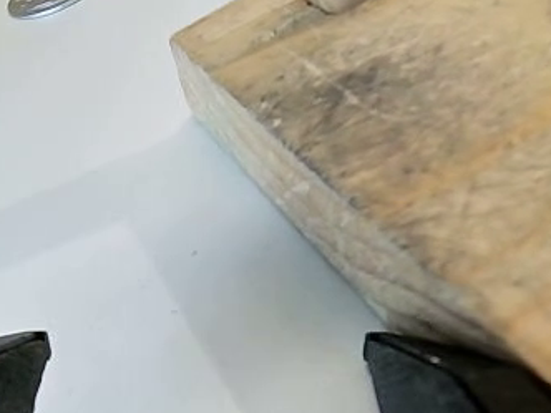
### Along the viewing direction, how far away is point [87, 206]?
Maybe 16.0 cm.

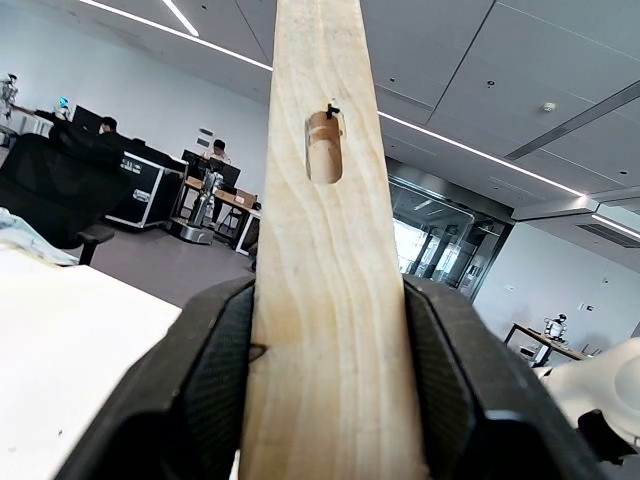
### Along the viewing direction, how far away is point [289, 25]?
Maybe 12.0 cm.

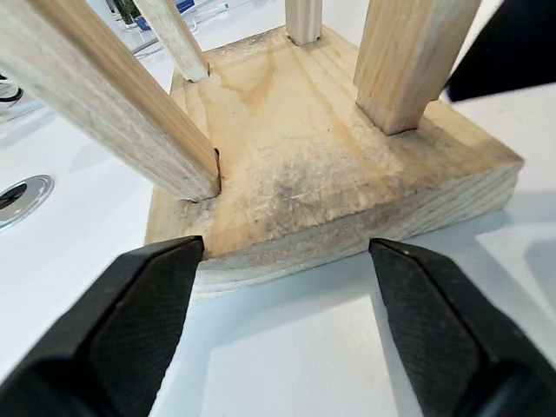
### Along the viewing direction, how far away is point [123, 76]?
Maybe 8.1 cm.

